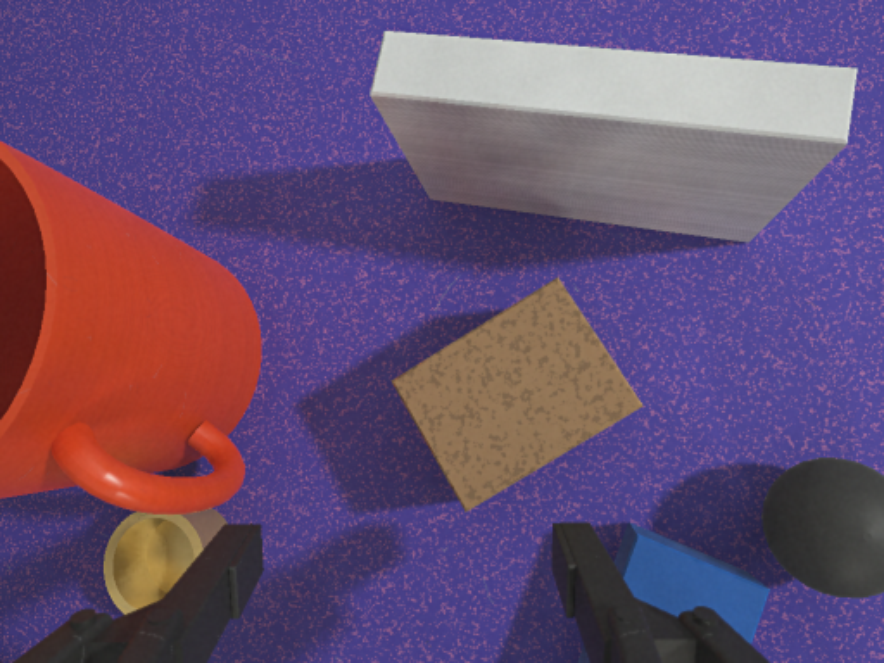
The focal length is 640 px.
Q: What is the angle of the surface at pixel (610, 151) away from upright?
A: 0°
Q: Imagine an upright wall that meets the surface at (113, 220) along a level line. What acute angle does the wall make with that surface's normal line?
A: 88°
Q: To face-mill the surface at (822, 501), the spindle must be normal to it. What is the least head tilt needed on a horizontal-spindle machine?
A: 52°
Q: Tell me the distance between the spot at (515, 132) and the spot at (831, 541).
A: 14.1 cm
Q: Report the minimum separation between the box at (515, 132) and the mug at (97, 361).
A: 8.0 cm
